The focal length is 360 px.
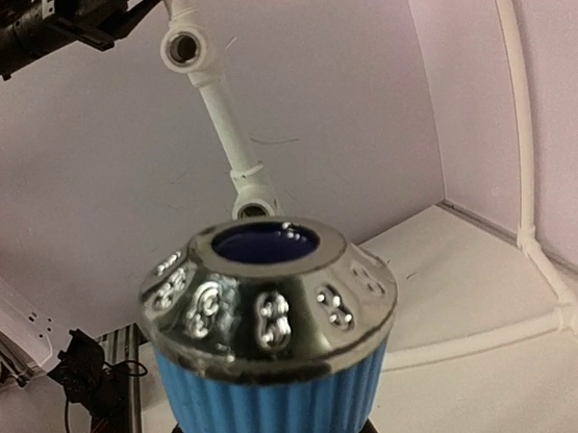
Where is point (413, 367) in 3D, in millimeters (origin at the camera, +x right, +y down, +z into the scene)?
(172, 207, 443)

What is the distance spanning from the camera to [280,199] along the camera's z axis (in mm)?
668

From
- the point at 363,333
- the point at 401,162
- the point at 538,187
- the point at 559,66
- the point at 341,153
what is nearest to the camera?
the point at 363,333

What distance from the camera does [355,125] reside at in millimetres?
664

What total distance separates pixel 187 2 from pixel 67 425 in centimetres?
65.3

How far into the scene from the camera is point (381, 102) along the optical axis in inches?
26.22

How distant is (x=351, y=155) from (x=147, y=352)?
547 mm

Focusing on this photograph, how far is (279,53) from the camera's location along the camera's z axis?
568mm

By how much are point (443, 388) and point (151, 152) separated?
0.561 metres

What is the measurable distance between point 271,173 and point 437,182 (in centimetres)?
40.7

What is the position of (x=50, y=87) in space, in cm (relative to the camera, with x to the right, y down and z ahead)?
(-37.8, -20.4, 45.8)

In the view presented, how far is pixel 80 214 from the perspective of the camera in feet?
1.805

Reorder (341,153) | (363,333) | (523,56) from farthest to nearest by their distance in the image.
(341,153) > (523,56) > (363,333)

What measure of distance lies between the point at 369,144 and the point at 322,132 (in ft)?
0.349

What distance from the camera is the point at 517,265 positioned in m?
0.528

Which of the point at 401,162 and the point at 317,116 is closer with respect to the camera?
the point at 317,116

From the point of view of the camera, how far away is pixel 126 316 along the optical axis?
64.9 centimetres

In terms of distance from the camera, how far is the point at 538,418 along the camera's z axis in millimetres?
306

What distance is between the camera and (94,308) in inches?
24.40

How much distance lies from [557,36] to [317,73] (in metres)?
0.407

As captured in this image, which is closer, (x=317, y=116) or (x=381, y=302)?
(x=381, y=302)

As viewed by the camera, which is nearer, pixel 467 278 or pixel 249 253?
pixel 249 253

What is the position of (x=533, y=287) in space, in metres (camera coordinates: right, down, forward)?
(0.390, 0.115, 0.475)
